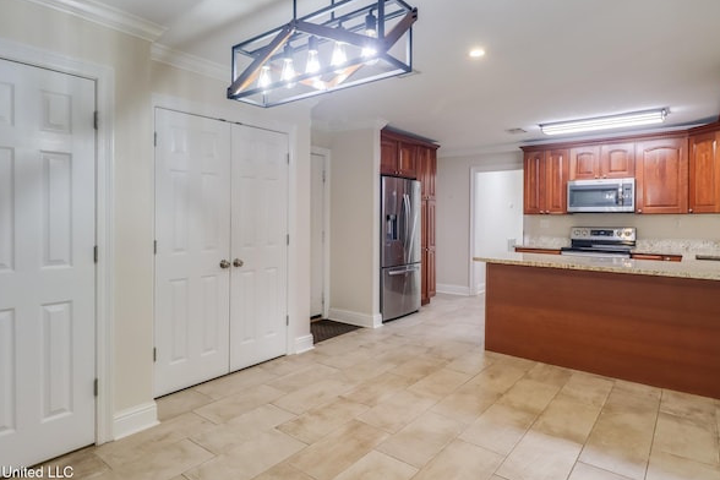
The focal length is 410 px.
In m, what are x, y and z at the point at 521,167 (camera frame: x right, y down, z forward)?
(2.46, -1.11, 6.29)

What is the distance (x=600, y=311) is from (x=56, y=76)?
13.3 ft

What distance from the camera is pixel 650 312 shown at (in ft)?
10.5

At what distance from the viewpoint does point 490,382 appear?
3.21m

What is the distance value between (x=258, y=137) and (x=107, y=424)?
2268mm

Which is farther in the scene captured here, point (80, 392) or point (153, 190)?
point (153, 190)

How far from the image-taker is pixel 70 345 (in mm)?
2228

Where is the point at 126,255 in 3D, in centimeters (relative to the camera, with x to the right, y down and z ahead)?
(-138, 9, 243)

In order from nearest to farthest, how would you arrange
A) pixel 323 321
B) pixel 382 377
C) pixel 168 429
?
pixel 168 429 → pixel 382 377 → pixel 323 321

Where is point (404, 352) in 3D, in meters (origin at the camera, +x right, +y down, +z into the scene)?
(0.42, 1.06, 3.93)

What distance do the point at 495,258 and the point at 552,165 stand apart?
263 centimetres

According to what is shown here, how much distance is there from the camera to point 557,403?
286 centimetres

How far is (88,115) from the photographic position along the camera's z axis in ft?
7.39

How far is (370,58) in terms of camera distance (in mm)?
1538

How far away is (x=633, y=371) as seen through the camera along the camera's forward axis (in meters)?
3.27

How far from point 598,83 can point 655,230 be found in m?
2.79

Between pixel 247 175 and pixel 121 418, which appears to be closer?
pixel 121 418

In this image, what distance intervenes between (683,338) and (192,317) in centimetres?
363

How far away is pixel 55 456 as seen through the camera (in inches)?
85.7

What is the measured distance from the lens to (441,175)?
710 centimetres

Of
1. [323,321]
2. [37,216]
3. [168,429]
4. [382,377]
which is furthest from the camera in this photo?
[323,321]

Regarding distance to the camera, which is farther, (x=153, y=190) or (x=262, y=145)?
(x=262, y=145)

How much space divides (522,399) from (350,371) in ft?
4.31
